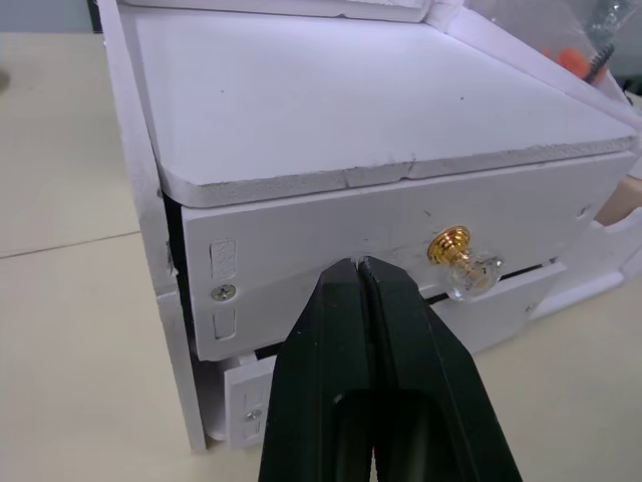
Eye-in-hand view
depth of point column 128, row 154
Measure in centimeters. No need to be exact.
Approximately 8 centimeters
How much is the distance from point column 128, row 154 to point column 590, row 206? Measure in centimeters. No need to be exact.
Approximately 15 centimeters
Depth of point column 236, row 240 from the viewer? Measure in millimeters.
Approximately 84 millimeters
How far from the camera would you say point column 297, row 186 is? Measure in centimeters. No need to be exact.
Approximately 8 centimeters
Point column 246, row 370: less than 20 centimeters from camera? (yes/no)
Yes
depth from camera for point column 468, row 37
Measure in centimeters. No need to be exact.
Approximately 21 centimeters
